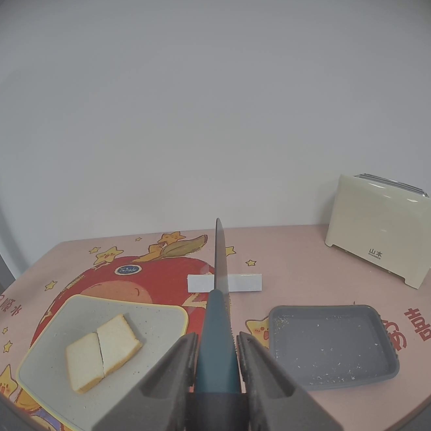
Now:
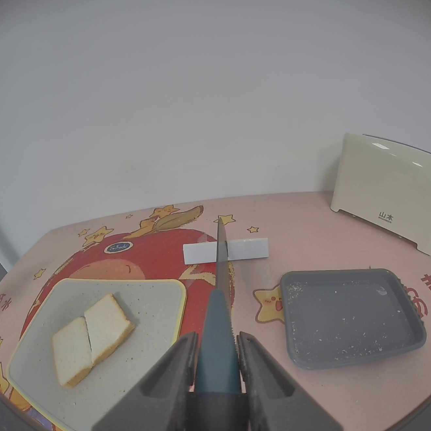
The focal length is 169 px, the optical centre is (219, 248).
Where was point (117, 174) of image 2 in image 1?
[130, 199]
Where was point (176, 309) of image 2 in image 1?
[178, 332]
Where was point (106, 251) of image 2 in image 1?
[116, 272]
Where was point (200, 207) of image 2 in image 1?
[204, 237]
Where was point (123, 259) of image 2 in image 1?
[132, 281]
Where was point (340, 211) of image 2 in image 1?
[333, 246]
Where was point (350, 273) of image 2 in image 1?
[333, 308]
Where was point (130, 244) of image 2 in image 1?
[138, 267]
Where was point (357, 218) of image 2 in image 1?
[349, 252]
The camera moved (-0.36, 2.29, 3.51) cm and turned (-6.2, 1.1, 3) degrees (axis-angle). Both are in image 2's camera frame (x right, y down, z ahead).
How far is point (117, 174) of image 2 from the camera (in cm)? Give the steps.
Match in image 1: (130, 199)
Lens distortion: too large to triangulate
Depth by eye ≈ 38.1 cm
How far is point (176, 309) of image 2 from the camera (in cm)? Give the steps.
Match in image 1: (178, 332)
Lens distortion: too large to triangulate
Depth by eye ≈ 18.3 cm
